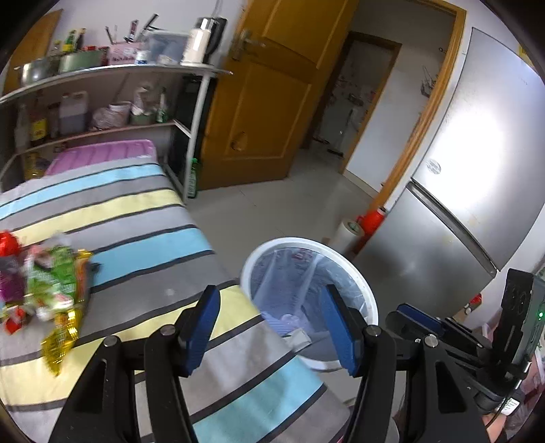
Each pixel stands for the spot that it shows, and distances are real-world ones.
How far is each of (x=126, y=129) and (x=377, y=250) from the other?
1277 millimetres

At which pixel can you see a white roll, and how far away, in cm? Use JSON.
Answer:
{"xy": [347, 232], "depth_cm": 93.6}

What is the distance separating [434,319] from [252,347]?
0.596 feet

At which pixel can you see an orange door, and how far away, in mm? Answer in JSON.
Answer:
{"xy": [269, 99], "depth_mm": 1054}

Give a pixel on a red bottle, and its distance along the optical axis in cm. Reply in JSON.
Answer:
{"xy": [371, 218], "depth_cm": 106.8}

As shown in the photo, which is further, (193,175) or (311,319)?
(193,175)

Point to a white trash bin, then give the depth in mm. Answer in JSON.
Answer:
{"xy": [306, 284], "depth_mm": 440}

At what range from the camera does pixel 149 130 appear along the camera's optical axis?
95.0 centimetres

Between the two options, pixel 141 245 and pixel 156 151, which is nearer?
pixel 141 245

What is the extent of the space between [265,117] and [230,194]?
0.533 m

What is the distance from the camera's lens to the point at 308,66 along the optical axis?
1003mm

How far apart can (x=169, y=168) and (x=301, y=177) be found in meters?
1.185

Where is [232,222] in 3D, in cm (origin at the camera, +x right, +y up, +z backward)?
(-19.4, 6.3, -110.6)

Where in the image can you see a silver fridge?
(470, 191)

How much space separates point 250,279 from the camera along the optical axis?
29.7 cm

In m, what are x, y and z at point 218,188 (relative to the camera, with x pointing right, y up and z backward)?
(-0.325, 0.294, -1.304)

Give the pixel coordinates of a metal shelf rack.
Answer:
(108, 70)

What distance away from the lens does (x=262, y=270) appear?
0.365m

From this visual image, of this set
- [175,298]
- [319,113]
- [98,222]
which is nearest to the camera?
[175,298]

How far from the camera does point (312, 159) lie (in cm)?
248.5

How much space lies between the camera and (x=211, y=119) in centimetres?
93.4

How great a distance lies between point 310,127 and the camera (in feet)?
8.522

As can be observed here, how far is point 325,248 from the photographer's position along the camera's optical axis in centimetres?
39.7
